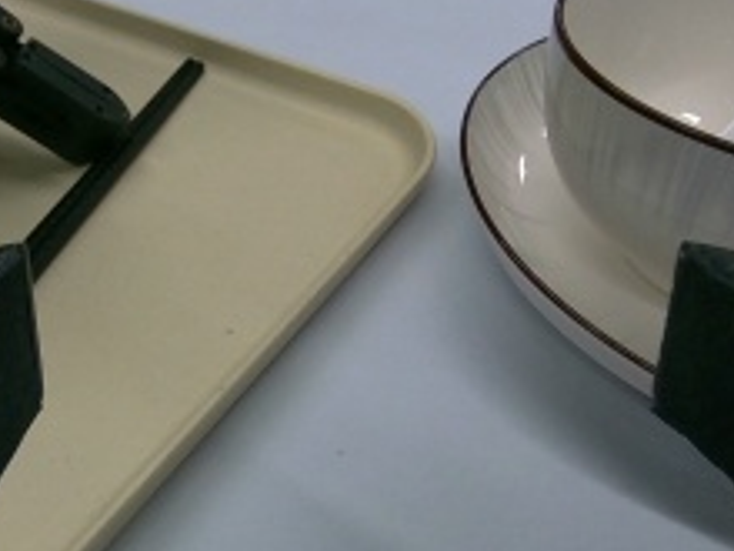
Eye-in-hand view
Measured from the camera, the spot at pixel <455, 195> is 233 millimetres away.
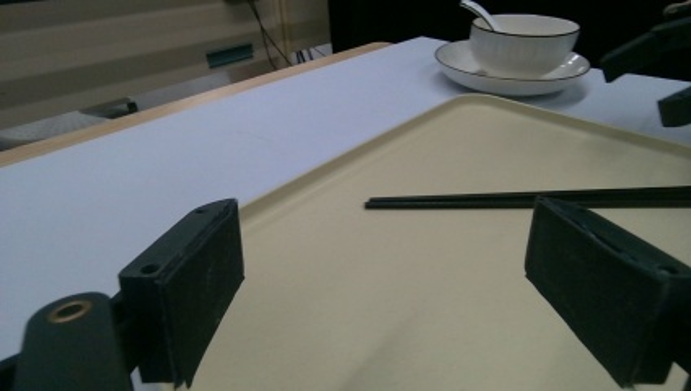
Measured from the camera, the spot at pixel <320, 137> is 342 millimetres away.
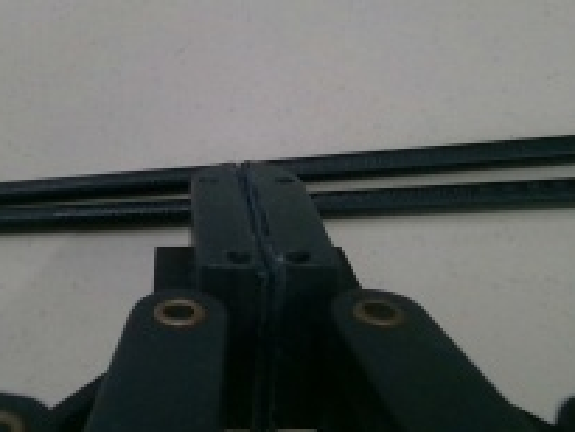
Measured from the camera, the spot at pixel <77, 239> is 117 millimetres away.
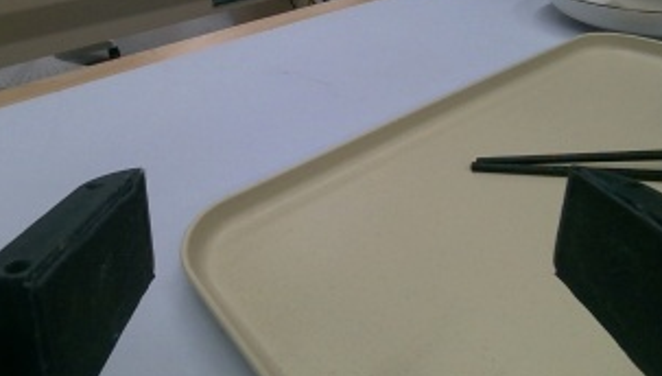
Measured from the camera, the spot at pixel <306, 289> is 194 millimetres away.
